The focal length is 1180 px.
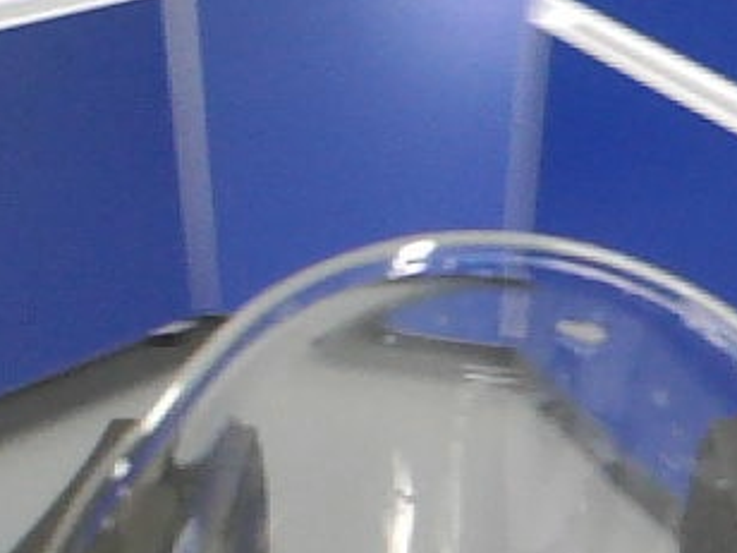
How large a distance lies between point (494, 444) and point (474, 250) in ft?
0.07

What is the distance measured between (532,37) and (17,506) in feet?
2.53

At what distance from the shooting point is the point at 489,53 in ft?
4.02

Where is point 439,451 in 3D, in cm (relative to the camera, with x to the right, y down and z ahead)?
(0.7, 1.8, 12.3)

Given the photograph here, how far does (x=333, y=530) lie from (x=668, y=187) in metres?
1.04

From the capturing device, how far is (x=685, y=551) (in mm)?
113

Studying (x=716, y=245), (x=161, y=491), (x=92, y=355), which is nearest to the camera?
(x=161, y=491)

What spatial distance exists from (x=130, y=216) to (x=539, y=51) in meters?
0.51

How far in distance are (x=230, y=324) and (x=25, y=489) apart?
4.478 feet

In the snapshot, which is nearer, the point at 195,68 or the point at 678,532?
the point at 678,532

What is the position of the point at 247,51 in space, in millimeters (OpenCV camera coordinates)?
(-132, -245, 1289)

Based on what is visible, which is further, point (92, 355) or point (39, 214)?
point (92, 355)

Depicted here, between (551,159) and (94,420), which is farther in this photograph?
(94,420)

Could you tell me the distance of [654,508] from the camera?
0.12 m

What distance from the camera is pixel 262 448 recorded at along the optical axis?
0.12 meters

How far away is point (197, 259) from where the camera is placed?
146.8 cm

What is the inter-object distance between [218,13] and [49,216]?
0.29 m

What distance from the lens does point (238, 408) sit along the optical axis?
11.5cm

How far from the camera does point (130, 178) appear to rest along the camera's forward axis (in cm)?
135.6

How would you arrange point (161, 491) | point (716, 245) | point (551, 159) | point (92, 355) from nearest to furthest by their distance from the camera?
point (161, 491)
point (716, 245)
point (551, 159)
point (92, 355)

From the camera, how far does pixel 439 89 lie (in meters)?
1.26

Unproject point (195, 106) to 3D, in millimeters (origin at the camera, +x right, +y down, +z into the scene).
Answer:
(-195, -192, 1344)

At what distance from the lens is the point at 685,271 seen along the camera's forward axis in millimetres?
1120
